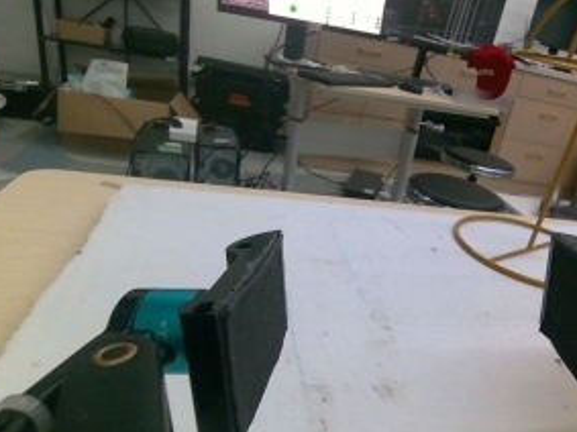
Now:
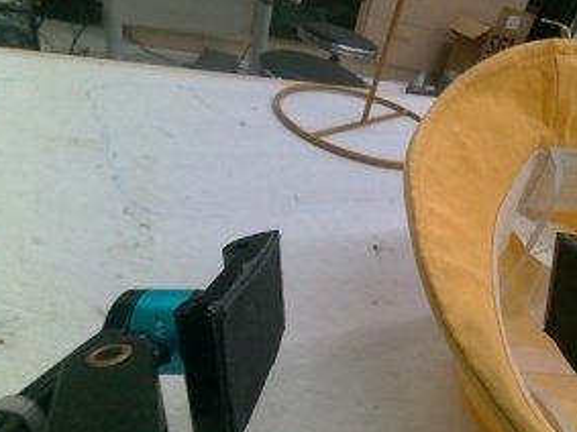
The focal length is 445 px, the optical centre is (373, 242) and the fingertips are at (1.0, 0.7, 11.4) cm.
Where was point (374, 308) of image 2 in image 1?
[565, 412]
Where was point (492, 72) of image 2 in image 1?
out of view
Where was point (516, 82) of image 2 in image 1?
out of view
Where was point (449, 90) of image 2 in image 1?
out of view
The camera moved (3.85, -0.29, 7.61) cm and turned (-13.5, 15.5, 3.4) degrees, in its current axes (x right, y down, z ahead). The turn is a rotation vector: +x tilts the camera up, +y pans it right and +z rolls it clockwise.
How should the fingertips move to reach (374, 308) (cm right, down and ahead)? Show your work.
Same point in image 1: (565, 412)
Lens distortion: small
Without the rotation = (565, 412) rotated by (13.5, -15.5, -3.4) degrees = (433, 285)
Disparity in x = 433 − 374 = 59 px
Pixels from centre = 433 − 373 = 60 px
Depth = (focal length × move right − pixels from centre × move ahead) / disparity = (445 × 3.85 − 60 × 7.61) / 59 = (1713.25 − 456.6) / 59 = 1256.65 / 59 = 21.3 cm
Right of the camera = (x − centre x) × depth / focal length = (374 − 373) × 21.3 / 445 = 0.0 cm
Down from the camera = (y − centre y) × depth / focal length = (308 − 242) × 21.3 / 445 = 3.2 cm
From the fingertips = (right, down, depth) − fingertips = (0.0, 3.2, 21.3) − (1.0, 0.7, 11.4) = (-1.0, 2.5, 9.9) cm
If I closed now, would that point be between the fingertips? no
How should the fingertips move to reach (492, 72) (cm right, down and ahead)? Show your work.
Same point in image 1: out of view, so can't triangulate
Depth ≈ 16.6 cm
Right of the camera = (x − centre x) × depth / focal length = (492 − 373) × 16.6 / 445 = 4.4 cm
Down from the camera = (y − centre y) × depth / focal length = (72 − 242) × 16.6 / 445 = -6.3 cm
From the fingertips = (right, down, depth) − fingertips = (4.4, -6.3, 16.6) − (1.0, 0.7, 11.4) = (3.4, -7.0, 5.2) cm
If I closed now, would that point be between the fingertips? no
